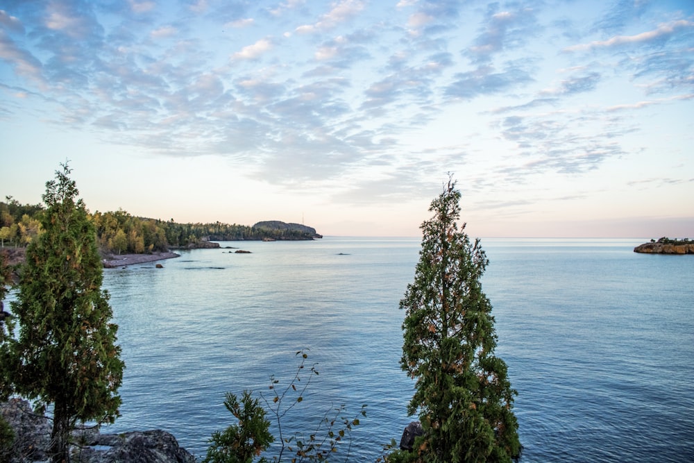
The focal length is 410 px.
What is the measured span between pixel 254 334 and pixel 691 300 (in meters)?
68.5

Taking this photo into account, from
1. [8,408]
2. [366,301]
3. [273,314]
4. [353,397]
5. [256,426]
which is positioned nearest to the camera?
[256,426]

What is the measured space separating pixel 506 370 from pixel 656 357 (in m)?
32.1

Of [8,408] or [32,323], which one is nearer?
[32,323]

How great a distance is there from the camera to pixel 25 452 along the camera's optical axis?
609 inches

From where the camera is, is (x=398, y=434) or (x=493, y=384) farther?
(x=398, y=434)

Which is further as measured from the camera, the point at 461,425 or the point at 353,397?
the point at 353,397

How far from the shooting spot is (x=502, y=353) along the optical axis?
37062 millimetres

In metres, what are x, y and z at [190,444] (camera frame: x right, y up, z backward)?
(-7.99, -10.88, -20.98)

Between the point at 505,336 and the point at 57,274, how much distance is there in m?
40.7

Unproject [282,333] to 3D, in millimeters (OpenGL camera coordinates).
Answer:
(-7043, -11192, -45094)

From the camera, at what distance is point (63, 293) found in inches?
504

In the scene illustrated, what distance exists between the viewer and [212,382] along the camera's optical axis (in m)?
29.7

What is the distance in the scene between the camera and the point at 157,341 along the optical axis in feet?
138

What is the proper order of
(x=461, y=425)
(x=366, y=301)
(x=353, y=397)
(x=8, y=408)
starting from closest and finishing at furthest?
(x=461, y=425) < (x=8, y=408) < (x=353, y=397) < (x=366, y=301)

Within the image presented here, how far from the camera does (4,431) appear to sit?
12352mm

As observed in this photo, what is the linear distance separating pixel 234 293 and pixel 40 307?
65.6 m

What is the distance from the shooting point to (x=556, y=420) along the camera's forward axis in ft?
80.5

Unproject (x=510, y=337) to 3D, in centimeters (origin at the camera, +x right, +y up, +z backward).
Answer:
(1702, -1099, -4281)

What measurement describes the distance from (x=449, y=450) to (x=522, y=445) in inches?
457

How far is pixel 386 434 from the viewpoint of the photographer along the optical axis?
22.8 m

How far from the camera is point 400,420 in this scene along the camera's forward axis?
24.3 m

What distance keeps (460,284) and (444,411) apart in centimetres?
406
